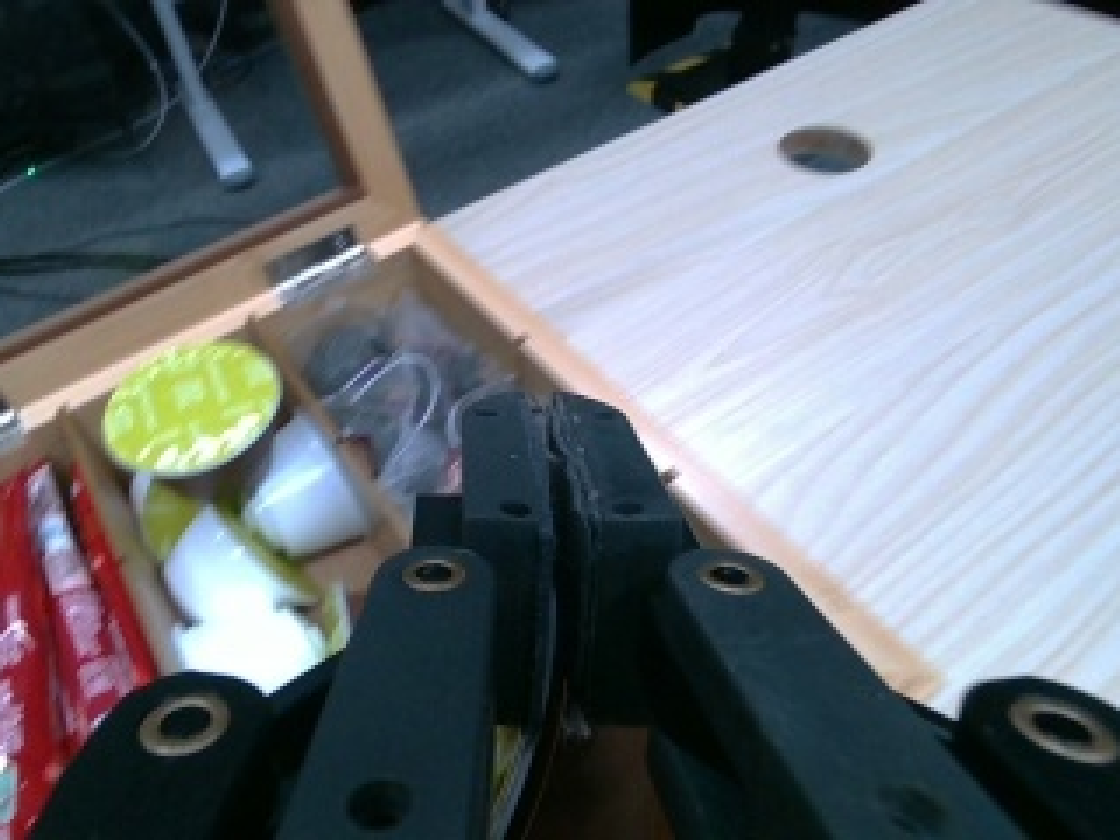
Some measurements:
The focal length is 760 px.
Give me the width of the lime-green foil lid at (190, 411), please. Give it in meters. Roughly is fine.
Best guess: 0.05 meters.
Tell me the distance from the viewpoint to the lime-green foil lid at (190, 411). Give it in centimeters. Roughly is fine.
23 centimeters, roughly.
